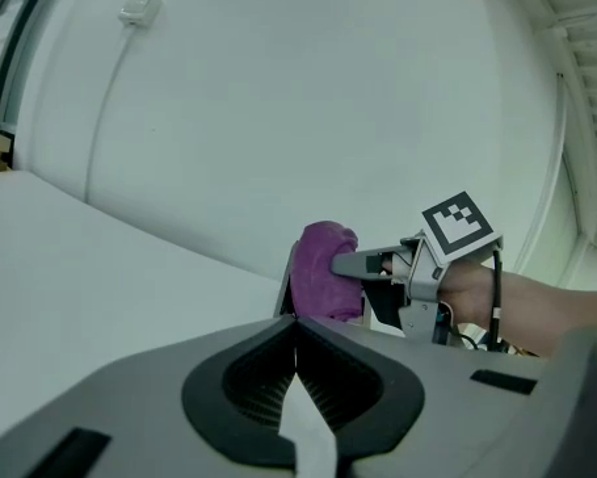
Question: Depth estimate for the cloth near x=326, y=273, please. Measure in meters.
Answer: Around 0.27 meters.

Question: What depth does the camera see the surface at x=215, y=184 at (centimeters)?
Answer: Maybe 43 centimeters.

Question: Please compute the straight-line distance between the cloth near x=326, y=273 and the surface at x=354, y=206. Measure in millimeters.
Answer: About 305 millimeters, straight-line.

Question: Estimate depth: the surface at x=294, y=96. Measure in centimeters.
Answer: 39 centimeters from the camera.

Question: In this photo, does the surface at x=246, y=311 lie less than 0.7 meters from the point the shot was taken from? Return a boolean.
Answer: True

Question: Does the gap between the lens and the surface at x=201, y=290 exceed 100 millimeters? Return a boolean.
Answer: True

